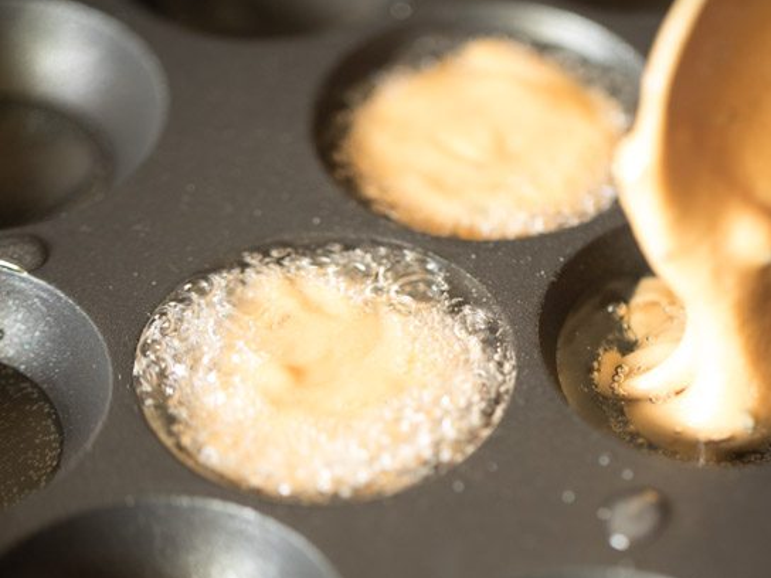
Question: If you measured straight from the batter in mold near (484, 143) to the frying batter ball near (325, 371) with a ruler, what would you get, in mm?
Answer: 50

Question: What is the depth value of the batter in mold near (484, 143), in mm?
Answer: 330

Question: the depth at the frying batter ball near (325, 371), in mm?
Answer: 296

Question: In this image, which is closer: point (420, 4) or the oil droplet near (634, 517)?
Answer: oil droplet near (634, 517)

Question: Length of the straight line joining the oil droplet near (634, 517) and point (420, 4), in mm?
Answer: 101

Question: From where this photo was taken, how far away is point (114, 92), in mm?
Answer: 340

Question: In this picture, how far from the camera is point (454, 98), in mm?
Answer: 336

